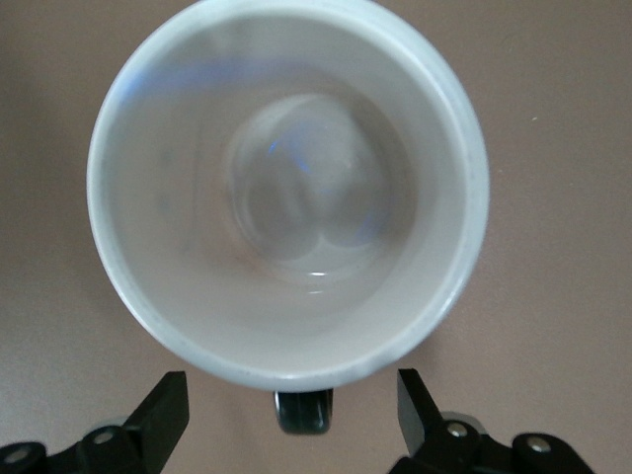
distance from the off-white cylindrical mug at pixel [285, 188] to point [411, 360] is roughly 4.0 inches
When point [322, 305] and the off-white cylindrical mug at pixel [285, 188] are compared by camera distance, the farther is the off-white cylindrical mug at pixel [285, 188].
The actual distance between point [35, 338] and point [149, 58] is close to 6.8 inches.
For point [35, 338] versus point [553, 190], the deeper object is point [35, 338].
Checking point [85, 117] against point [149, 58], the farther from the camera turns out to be point [85, 117].
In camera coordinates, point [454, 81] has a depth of 3.4 inches.
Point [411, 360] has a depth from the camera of 7.2 inches.
